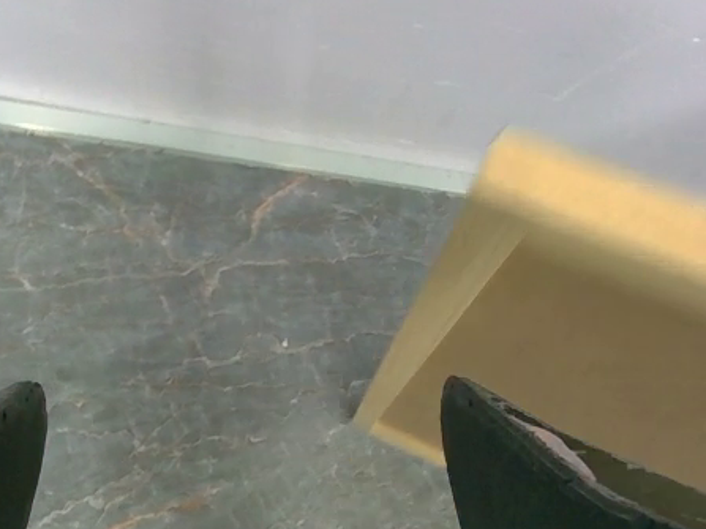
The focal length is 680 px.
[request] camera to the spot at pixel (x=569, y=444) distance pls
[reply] approximately 10.9 centimetres
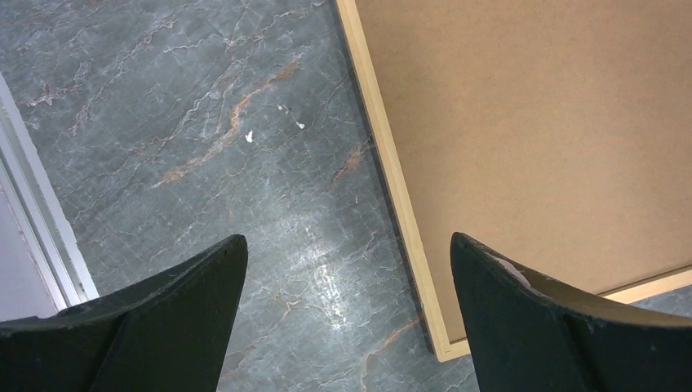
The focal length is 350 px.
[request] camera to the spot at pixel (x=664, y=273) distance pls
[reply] approximately 35.2 centimetres
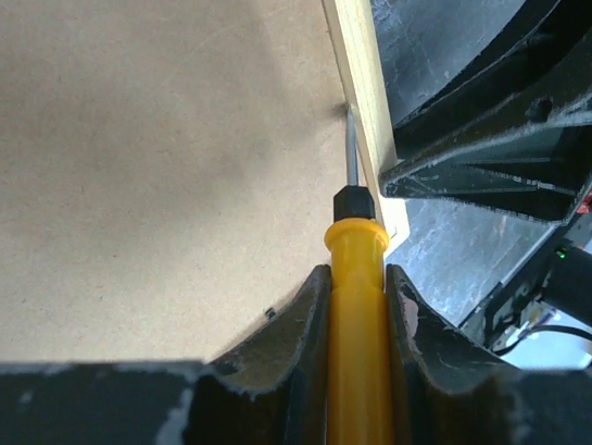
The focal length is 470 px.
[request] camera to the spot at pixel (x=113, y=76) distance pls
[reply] approximately 13.0 centimetres
